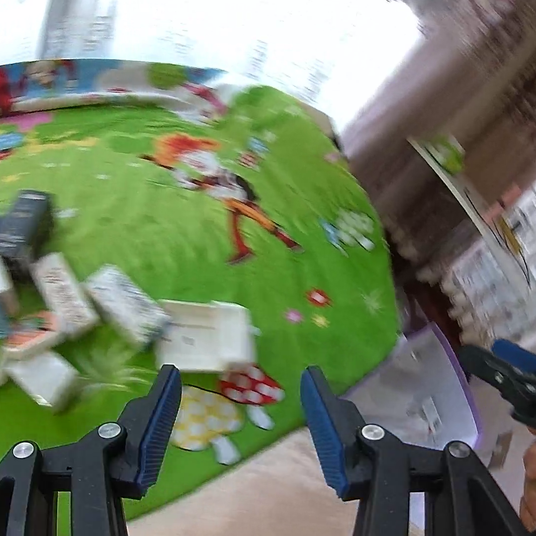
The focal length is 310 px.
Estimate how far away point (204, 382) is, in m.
0.261
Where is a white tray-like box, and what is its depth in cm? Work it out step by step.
Location: (207, 337)
Opposite edges: (205, 372), (206, 303)
Size in pixels = sqrt((206 - 205)^2 + (372 - 303)^2) = 69 px
Physical size ≈ 6.3 cm
Depth = focal length * physical size / size in pixels = 310 * 6.3 / 69 = 28.3 cm
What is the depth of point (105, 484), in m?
0.055
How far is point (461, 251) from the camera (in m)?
1.354
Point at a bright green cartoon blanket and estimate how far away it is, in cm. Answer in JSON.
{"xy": [239, 205], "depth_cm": 39.9}
